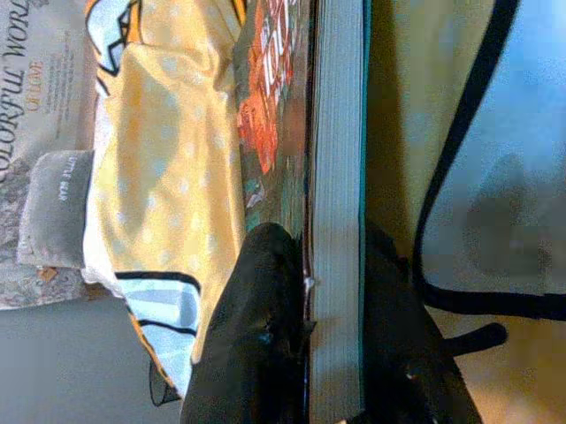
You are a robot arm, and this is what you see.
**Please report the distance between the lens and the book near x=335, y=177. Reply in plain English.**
6.9 centimetres from the camera.

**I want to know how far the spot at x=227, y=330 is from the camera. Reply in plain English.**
It's about 6.2 centimetres away.

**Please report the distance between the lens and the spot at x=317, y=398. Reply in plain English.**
Its depth is about 6.1 centimetres.

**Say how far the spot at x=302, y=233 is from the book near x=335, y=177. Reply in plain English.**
That's roughly 1.3 centimetres.

